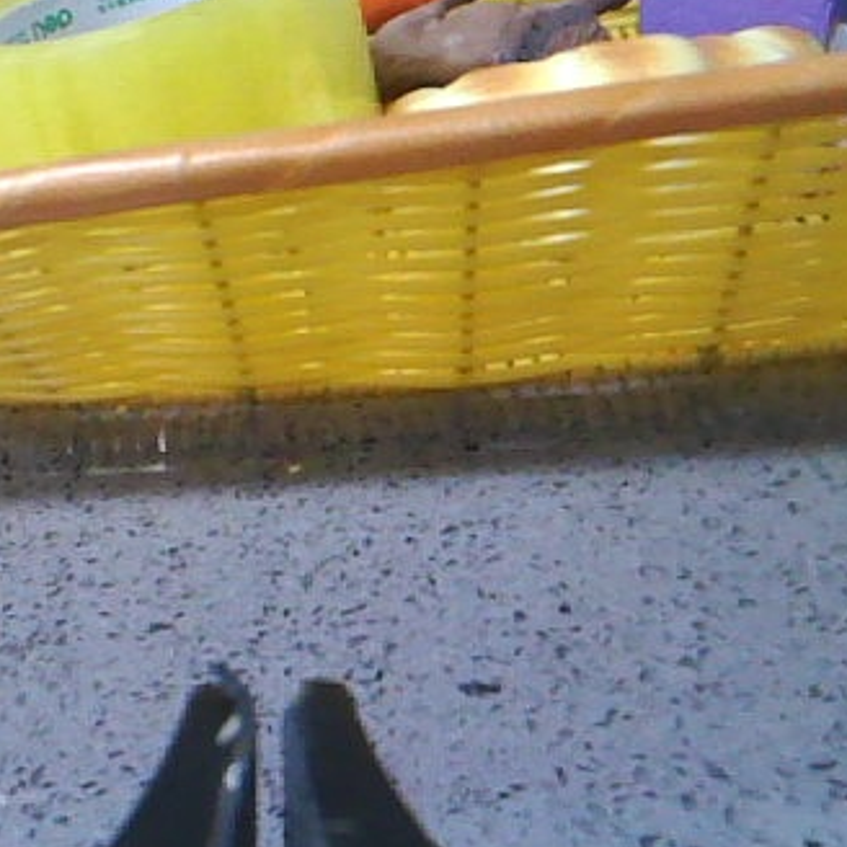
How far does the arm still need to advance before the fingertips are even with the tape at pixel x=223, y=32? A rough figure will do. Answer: 8 inches
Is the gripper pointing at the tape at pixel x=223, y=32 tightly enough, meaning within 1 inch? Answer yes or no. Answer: No
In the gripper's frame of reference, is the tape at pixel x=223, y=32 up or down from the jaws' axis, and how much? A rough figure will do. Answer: 2 inches up
